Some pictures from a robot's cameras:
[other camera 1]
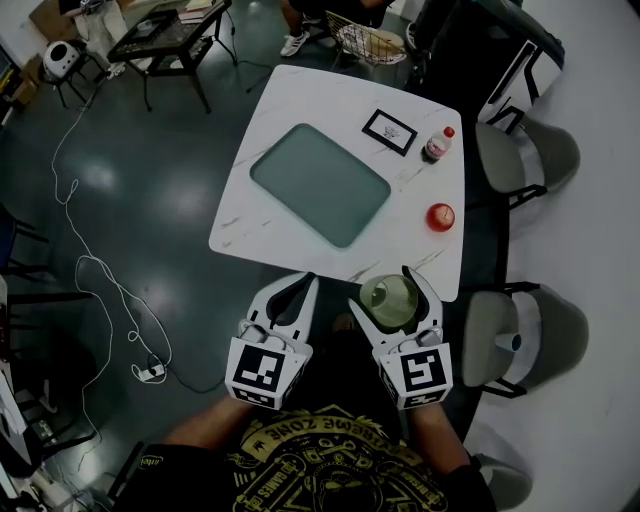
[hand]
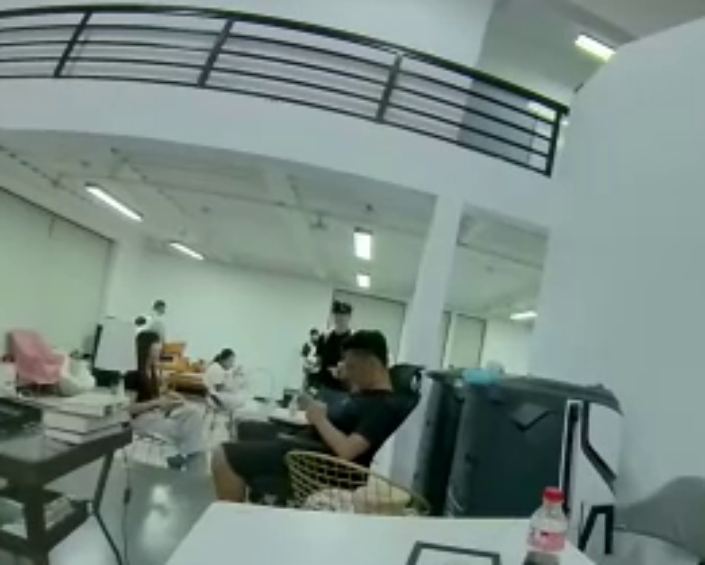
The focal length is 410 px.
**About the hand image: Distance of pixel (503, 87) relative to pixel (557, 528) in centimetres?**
approximately 371cm

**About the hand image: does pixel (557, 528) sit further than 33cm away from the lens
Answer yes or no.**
yes

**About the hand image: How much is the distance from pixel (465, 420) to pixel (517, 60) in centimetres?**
approximately 411cm

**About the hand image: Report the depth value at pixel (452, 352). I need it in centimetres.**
approximately 634cm

